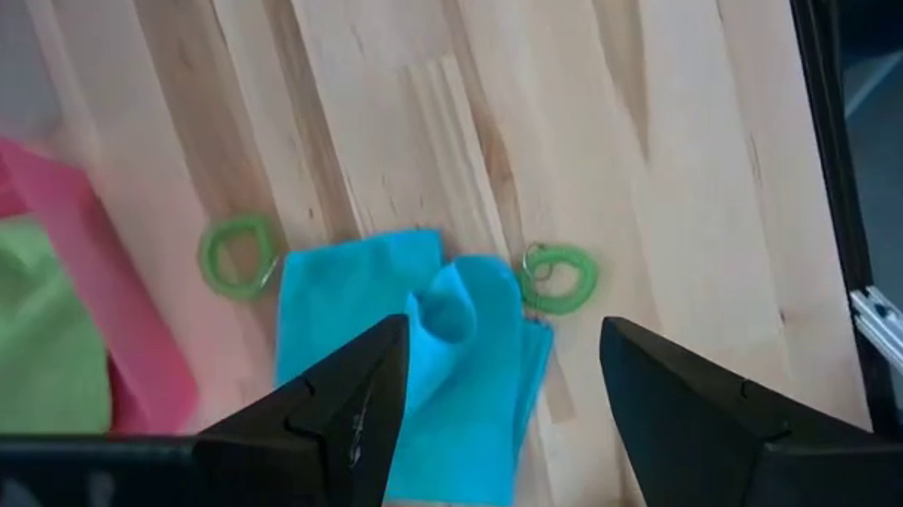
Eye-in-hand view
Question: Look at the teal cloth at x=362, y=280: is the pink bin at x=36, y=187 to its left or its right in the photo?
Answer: left

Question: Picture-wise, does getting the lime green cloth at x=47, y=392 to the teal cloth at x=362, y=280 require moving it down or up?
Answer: up

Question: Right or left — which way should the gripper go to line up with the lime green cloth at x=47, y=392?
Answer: left

